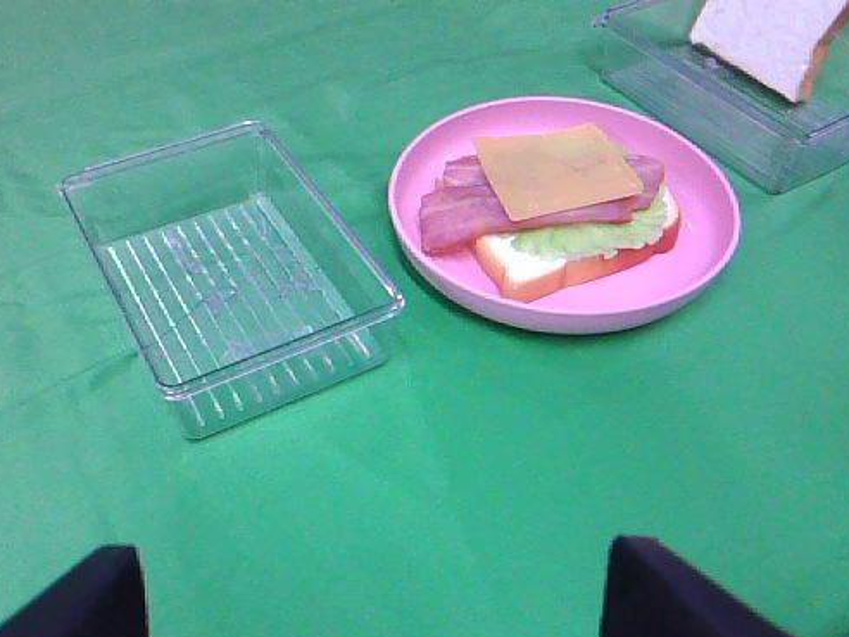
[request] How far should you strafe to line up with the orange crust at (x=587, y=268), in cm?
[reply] Roughly 13.3 centimeters to the right for the orange crust at (x=587, y=268).
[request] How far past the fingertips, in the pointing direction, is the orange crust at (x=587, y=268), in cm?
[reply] Around 38.7 centimeters forward.
